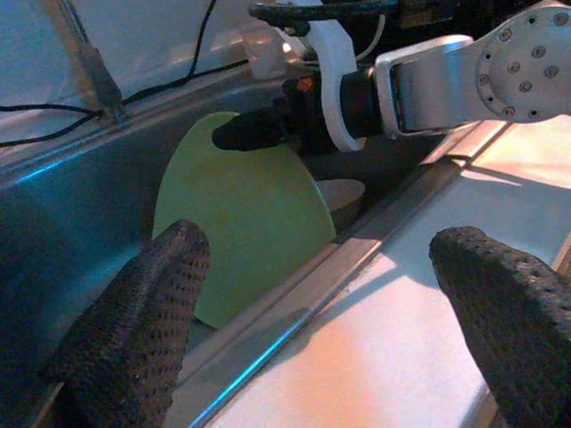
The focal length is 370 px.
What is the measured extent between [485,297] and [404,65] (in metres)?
0.184

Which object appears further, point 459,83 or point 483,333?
point 459,83

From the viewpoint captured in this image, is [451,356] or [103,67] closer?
[451,356]

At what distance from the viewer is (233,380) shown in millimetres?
156

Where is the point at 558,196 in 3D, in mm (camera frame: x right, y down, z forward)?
(175, -12, 230)

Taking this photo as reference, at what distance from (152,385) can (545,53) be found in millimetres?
227

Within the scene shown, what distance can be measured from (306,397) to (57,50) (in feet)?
1.715

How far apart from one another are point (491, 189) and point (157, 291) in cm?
24.2

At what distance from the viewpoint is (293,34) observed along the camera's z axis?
0.233m

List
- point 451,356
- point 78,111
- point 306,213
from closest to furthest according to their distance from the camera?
1. point 451,356
2. point 306,213
3. point 78,111

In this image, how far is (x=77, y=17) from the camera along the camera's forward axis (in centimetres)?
42.4

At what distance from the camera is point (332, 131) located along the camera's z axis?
0.245 m

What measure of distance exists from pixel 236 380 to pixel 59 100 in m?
0.484

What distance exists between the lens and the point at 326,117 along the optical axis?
0.244 m

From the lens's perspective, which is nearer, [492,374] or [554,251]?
[492,374]

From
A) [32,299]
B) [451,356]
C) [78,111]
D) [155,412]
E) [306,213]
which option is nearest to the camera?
[155,412]

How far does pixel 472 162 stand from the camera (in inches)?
10.72

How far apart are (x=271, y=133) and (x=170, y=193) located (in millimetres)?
139

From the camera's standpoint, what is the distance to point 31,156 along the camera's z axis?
417 millimetres

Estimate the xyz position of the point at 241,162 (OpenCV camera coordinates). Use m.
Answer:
(-0.040, -0.043, 0.295)

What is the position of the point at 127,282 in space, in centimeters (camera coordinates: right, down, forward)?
(-3.1, 1.3, 6.9)

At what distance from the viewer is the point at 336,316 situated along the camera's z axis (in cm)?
17.9

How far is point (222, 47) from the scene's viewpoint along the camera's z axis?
0.618 meters
